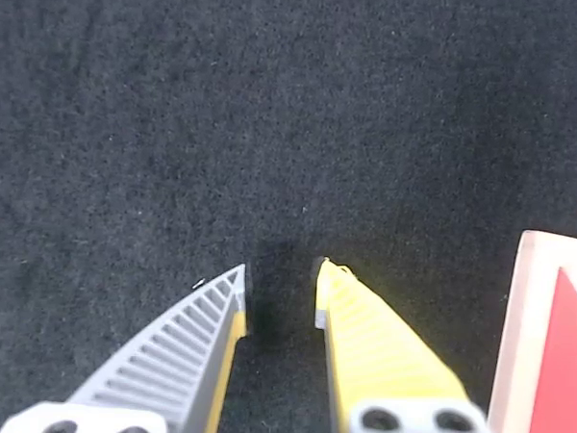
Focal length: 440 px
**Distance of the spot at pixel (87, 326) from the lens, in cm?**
Somewhere near 13.3 cm.

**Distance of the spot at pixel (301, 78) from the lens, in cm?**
14.2 cm.

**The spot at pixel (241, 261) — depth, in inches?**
It's roughly 5.5 in from the lens.

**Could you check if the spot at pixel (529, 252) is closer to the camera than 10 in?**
Yes

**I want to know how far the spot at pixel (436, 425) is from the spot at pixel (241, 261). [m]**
It comes to 0.079 m.

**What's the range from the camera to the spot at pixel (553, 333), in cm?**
I'd estimate 14.5 cm.

